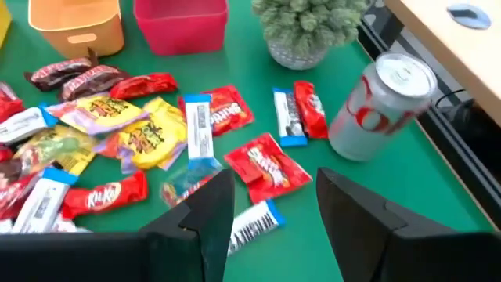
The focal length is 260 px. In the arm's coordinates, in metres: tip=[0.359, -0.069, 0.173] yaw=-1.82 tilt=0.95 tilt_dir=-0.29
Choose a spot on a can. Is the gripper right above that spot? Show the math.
Can: at (382, 108)
Spot straight below the gripper: (249, 255)
Offset right in the picture ≈ 0.115 m
Offset up in the picture ≈ 0.109 m
Picture right, in the arm's axes = (cos(yaw), sin(yaw)) = (cos(-1.82), sin(-1.82)) = (-0.247, -0.969)
Picture up, in the arm's axes = (-sin(yaw), cos(yaw)) = (0.969, -0.247)
Move = offset right * picture right + offset up * picture up = 0.115 * (-0.247, -0.969) + 0.109 * (0.969, -0.247) = (0.077, -0.138) m
New position = tip + move = (0.359, -0.069) + (0.077, -0.138) = (0.436, -0.207) m
Length of the move = sqrt(0.077^2 + (-0.138)^2) = 0.158 m
Lined up (within 0.02 m)? 0.158 >= 0.02, so no
